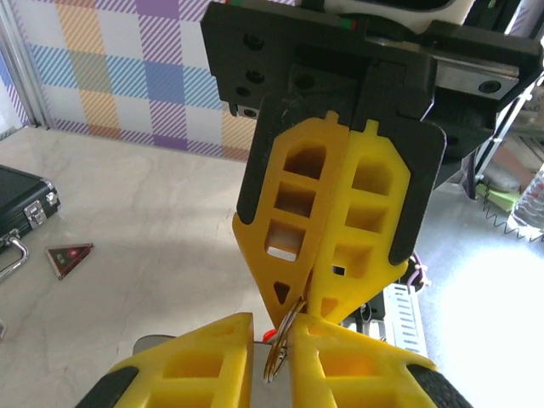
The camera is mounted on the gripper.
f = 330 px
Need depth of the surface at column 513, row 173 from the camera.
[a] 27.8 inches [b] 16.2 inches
a

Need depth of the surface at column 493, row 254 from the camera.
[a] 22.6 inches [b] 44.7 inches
a

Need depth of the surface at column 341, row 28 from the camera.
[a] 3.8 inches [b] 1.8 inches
a

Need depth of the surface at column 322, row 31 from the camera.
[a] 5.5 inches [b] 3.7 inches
b

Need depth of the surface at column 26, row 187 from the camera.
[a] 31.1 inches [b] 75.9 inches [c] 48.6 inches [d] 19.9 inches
d

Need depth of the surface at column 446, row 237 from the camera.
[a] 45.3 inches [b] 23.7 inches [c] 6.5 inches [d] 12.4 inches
b

